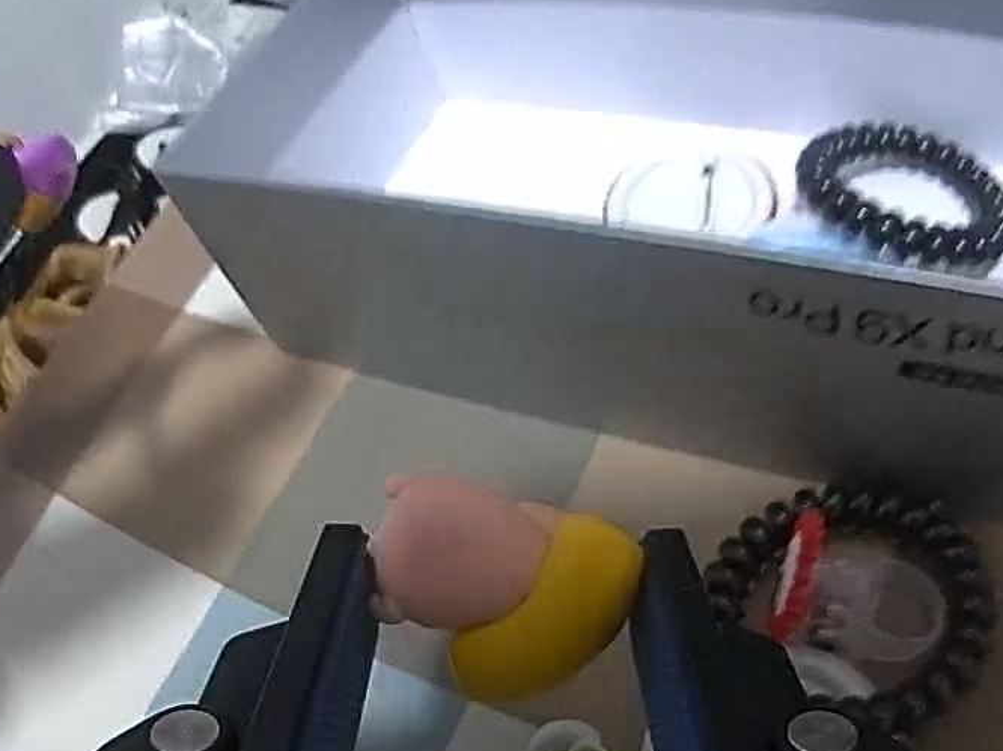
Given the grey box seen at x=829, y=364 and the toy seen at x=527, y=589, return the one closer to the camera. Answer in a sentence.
Between the grey box seen at x=829, y=364 and the toy seen at x=527, y=589, the one that comes first in depth is the toy.

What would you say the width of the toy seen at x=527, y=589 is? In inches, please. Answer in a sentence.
The real width of the toy seen at x=527, y=589 is roughly 1.2 inches.

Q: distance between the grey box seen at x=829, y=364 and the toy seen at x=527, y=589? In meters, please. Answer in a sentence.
The estimated distance from the toy seen at x=527, y=589 to the grey box seen at x=829, y=364 is 0.061 meters.

